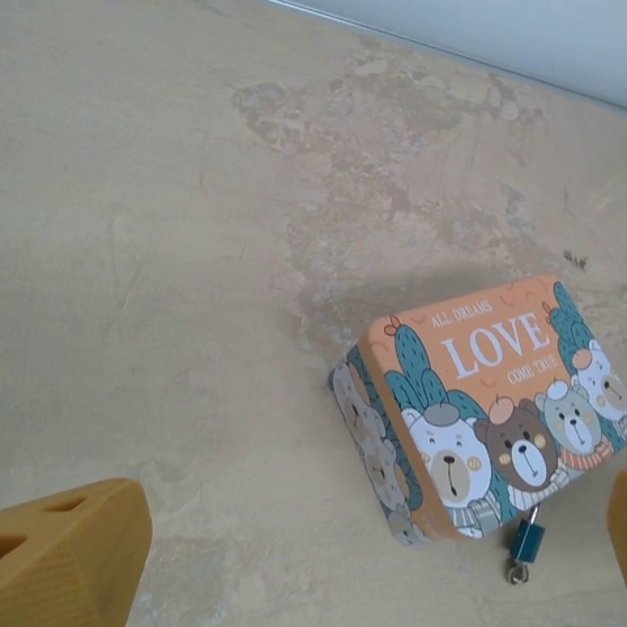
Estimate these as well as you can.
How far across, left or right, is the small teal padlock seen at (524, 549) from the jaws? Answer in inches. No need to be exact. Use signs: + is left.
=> -4
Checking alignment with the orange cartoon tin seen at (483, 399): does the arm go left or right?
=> right
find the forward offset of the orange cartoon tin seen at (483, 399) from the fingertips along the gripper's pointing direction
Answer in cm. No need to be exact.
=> 18
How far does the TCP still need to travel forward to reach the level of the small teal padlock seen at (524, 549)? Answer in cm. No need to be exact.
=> 16
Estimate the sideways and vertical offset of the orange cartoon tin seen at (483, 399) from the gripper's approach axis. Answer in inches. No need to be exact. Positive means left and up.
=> (-3, -4)
